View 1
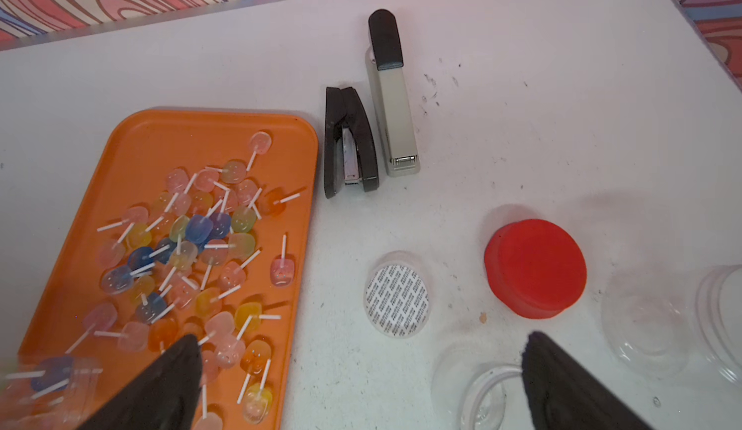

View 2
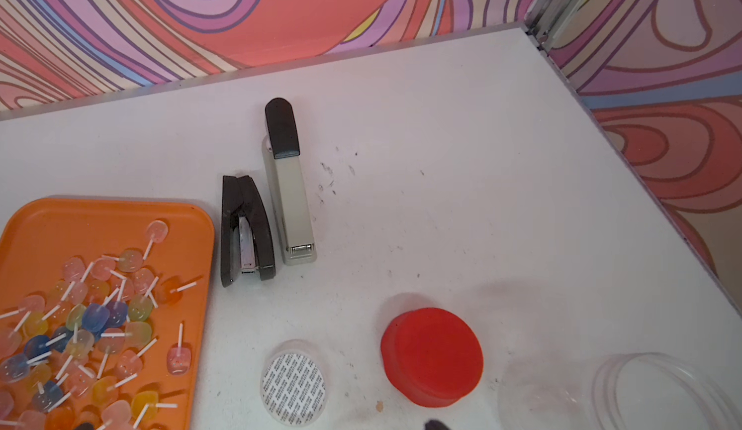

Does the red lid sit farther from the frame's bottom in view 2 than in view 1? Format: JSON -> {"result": "no"}
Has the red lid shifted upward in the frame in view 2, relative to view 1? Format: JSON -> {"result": "no"}
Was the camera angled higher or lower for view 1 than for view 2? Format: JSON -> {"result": "lower"}
